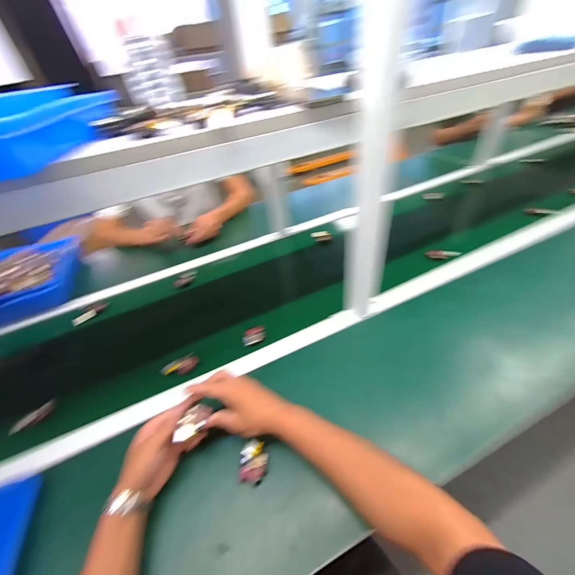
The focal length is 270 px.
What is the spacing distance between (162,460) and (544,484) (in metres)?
1.119

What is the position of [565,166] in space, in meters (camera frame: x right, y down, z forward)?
(1.087, -0.473, 1.048)

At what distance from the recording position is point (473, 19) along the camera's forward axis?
576 millimetres

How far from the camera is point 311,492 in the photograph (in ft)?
1.251

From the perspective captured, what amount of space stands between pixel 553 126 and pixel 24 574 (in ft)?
7.591

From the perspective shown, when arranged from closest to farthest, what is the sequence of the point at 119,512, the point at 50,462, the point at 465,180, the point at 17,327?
the point at 119,512, the point at 50,462, the point at 17,327, the point at 465,180

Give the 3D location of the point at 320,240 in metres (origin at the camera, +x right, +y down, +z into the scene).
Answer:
(0.107, -0.151, 0.864)

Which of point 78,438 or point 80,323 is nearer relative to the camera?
point 78,438

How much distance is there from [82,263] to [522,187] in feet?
6.116

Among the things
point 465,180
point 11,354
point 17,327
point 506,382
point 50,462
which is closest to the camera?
point 50,462

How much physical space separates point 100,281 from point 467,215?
56.14 inches

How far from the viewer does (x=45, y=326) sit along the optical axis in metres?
0.853

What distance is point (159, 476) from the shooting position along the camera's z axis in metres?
0.386

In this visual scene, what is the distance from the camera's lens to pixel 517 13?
3.051 feet

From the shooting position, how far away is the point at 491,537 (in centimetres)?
27.8

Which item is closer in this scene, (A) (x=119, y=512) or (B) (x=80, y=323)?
(A) (x=119, y=512)

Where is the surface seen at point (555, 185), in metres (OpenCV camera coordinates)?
(1.113, -0.424, 1.113)

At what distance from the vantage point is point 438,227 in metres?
1.111

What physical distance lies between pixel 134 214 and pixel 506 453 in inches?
62.10

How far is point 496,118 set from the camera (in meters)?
1.035

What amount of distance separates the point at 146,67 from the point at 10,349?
896 millimetres

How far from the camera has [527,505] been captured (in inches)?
33.38

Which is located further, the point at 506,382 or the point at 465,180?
the point at 465,180
